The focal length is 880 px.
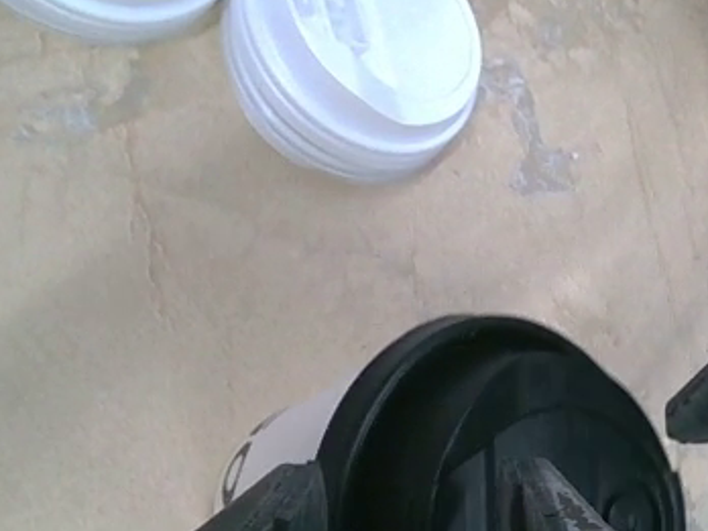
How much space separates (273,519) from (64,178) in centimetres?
17.9

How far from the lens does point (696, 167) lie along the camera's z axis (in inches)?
14.87

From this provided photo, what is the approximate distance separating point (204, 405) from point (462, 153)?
132 millimetres

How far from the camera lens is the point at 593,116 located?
35.6 centimetres

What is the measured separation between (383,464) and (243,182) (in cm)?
14.8

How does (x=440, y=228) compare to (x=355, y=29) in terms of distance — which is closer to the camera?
(x=355, y=29)

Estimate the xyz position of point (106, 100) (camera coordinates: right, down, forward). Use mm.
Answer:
(-72, -48, 275)

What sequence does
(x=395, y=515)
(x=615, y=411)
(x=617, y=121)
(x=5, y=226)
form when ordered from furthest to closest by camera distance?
(x=617, y=121), (x=5, y=226), (x=615, y=411), (x=395, y=515)

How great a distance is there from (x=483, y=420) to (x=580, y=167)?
212 mm

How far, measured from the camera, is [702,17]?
39.7 cm

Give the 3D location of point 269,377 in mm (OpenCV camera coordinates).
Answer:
(-26, 36, 279)

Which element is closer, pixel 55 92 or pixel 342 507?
pixel 342 507

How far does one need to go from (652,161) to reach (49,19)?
237 millimetres

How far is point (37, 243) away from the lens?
0.850 ft

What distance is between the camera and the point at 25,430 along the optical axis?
24.8 cm

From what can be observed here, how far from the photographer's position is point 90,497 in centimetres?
25.1

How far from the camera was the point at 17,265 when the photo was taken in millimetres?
255

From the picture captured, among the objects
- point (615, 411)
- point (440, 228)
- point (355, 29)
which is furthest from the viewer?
point (440, 228)

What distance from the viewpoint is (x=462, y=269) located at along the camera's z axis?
31.6 centimetres

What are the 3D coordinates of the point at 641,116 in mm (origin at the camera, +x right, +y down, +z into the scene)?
(124, -64, 369)

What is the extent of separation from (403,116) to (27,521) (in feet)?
0.526

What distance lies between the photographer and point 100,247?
0.266 metres

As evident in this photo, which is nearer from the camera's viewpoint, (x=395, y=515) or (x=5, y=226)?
(x=395, y=515)
